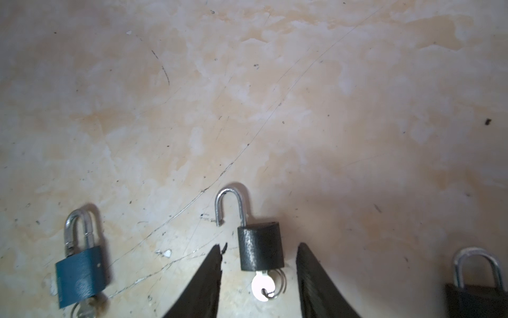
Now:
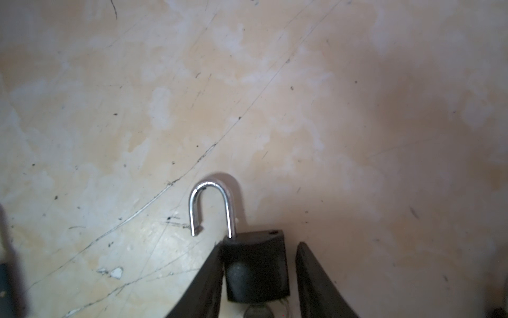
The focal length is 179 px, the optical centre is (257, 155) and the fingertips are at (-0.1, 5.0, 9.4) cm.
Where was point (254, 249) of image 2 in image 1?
[258, 233]
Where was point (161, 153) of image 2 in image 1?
[197, 170]
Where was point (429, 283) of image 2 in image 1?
[393, 263]
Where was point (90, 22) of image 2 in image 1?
[153, 89]
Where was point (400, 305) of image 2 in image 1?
[371, 280]
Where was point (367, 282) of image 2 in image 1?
[345, 262]
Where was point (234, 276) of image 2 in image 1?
[245, 252]
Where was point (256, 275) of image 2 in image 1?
[260, 251]
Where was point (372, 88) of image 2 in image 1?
[341, 118]
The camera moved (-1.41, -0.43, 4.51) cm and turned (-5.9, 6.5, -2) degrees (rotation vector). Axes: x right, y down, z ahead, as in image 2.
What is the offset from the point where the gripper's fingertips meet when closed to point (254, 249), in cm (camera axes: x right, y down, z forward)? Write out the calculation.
In image 1: (258, 233)
Lens distortion: small
Without the rotation = (258, 233) rotated by (5.9, -6.5, 2) degrees = (236, 212)
Shift in y = 212 − 249 = -37 px
Pixels from centre = 212 − 155 = 57 px
Depth = (focal length × move down − pixels from centre × move ahead) ÷ shift = (179 × (-0.43) − 57 × 4.51) ÷ (-37) = (-76.97 − 257.07) ÷ (-37) = -334.04 ÷ (-37) = 9.0 cm
Right of the camera ≈ -0.1 cm
Down from the camera ≈ 4.5 cm
Offset = (right, down, depth) − fingertips = (-0.1, 4.5, 9.0) − (-0.1, 5.0, 9.4) = (0.0, -0.5, -0.4) cm
Between the fingers? yes
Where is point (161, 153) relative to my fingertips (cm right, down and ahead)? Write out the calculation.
In image 1: (197, 170)
Lens distortion: small, but non-square pixels can throw off triangulation
Depth by eye ≈ 10.6 cm
Right of the camera = (x − centre x) × depth ÷ focal length = (161 − 257) × 10.6 ÷ 179 = -5.7 cm
Down from the camera = (y − centre y) × depth ÷ focal length = (153 − 155) × 10.6 ÷ 179 = -0.1 cm
Offset = (right, down, depth) − fingertips = (-5.7, -0.1, 10.6) − (-0.1, 5.0, 9.4) = (-5.6, -5.1, 1.2) cm
Between the fingers? no
